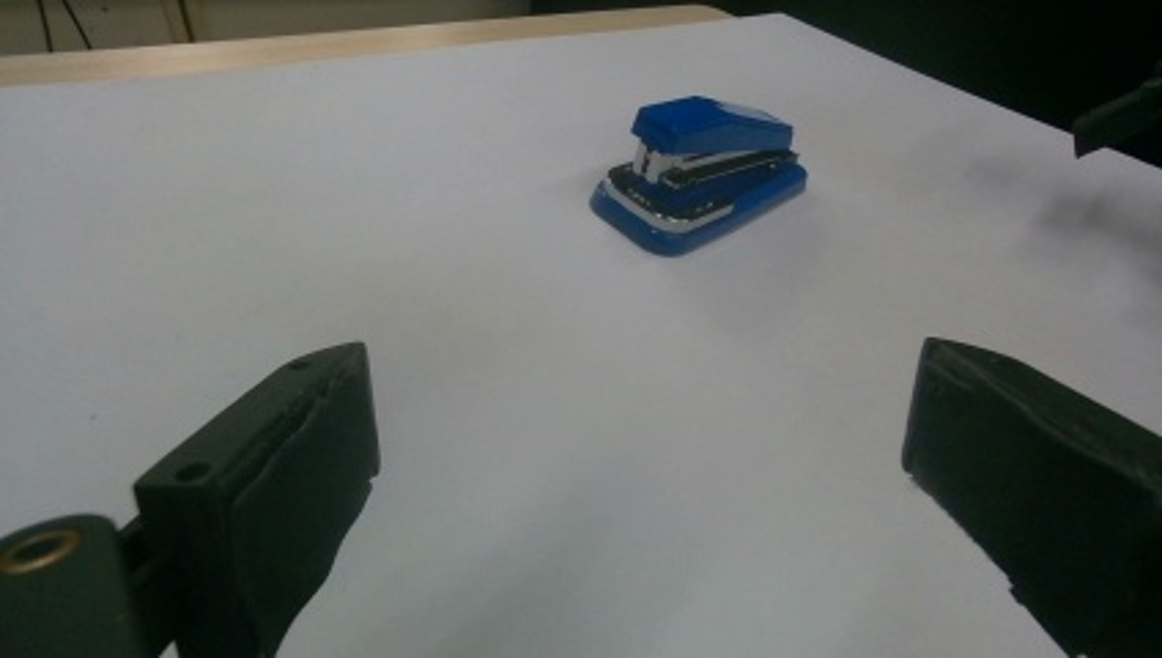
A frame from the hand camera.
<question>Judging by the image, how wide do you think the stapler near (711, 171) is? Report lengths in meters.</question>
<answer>0.068 m</answer>
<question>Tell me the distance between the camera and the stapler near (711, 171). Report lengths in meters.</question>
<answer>0.289 m</answer>
